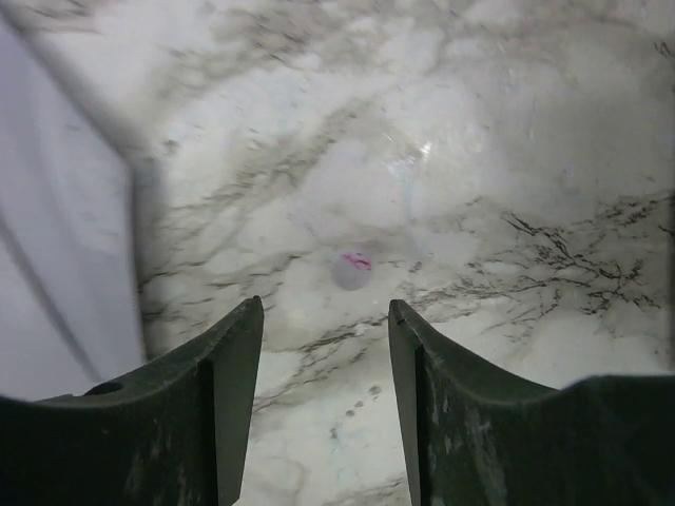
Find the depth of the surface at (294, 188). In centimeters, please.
20.8 centimeters
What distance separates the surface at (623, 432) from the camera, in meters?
0.031 meters
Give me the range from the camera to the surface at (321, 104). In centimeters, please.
19.9 centimeters
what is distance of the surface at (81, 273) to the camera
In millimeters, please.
217 millimeters
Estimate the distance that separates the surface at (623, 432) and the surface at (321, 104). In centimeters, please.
19.2 centimeters
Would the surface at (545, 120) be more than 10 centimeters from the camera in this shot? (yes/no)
Yes
